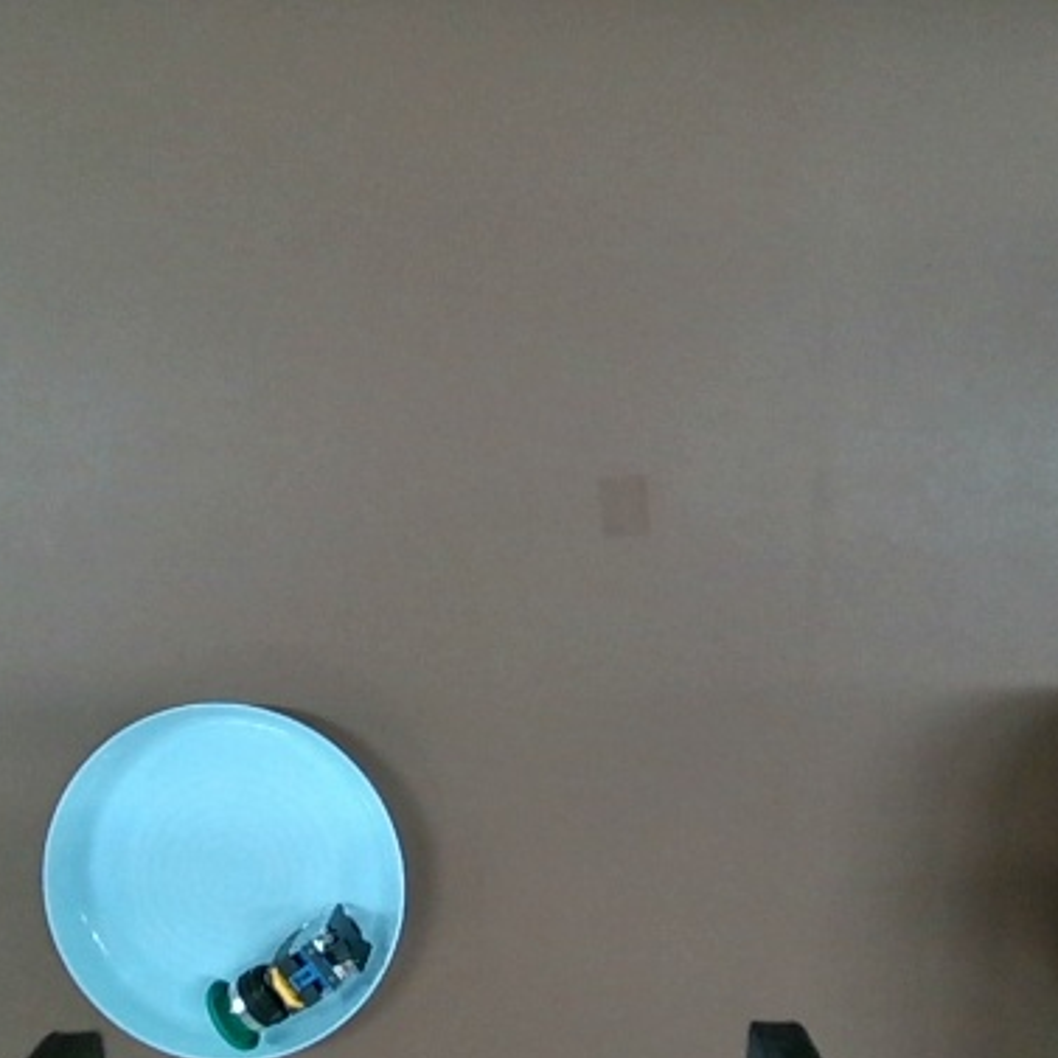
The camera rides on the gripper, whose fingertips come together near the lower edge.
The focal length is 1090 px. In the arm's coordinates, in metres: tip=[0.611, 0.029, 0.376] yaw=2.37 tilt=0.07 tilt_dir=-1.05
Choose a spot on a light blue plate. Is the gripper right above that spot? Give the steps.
Light blue plate: at (217, 823)
Where the gripper would land: (533, 707)
Error right in the image ~ -0.163 m
Error up in the image ~ -0.057 m
Image right, in the arm's axes = (cos(yaw), sin(yaw)) = (cos(2.37), sin(2.37)) = (-0.717, 0.697)
Image up, in the arm's axes = (-sin(yaw), cos(yaw)) = (-0.697, -0.717)
Move = error right * image right + error up * image up = -0.163 * (-0.717, 0.697) + (-0.057) * (-0.697, -0.717) = (0.157, -0.073) m
Target = tip + move = (0.611, 0.029) + (0.157, -0.073) = (0.768, -0.044) m
Distance to move = sqrt(0.157**2 + (-0.073)**2) = 0.173 m
Lined up (within 0.02 m)? 0.173 >= 0.02, so no
